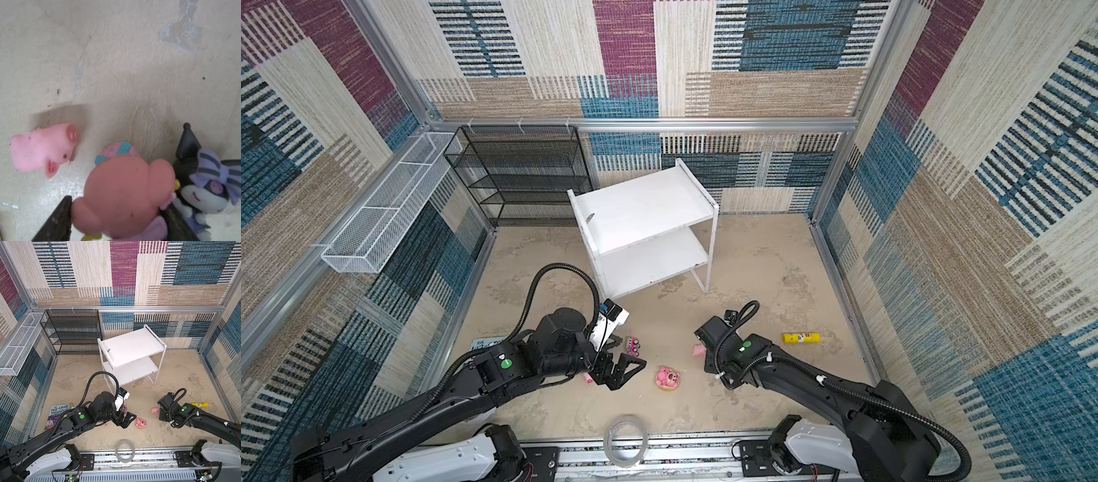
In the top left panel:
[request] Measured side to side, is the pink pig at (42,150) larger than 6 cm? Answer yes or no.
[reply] No
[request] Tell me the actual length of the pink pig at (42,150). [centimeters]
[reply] A ruler laid along the pink pig at (42,150) would read about 4.2 cm.
